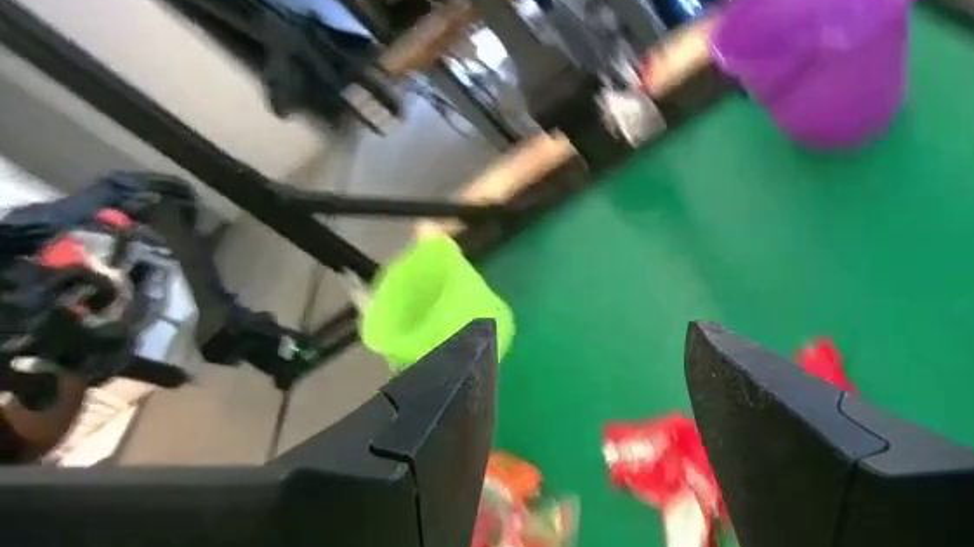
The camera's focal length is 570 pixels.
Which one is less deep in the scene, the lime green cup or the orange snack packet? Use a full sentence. Looking at the lime green cup and the orange snack packet, the camera sits closer to the orange snack packet.
